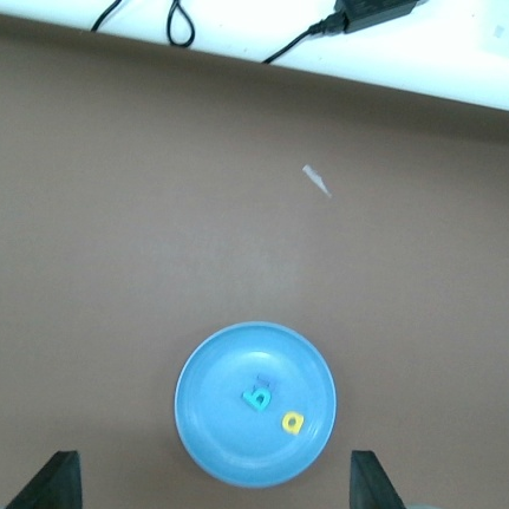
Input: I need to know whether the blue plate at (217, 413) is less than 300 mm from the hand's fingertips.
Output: No
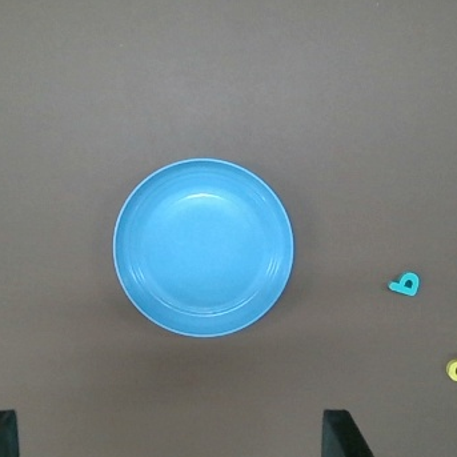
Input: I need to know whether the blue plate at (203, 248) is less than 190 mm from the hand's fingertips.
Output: No
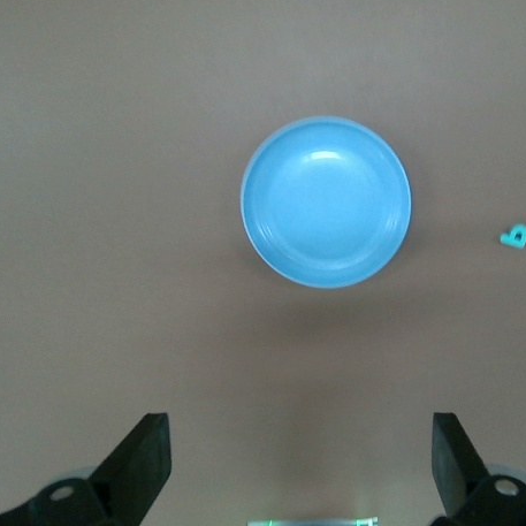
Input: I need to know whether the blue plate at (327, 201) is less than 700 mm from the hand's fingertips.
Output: Yes
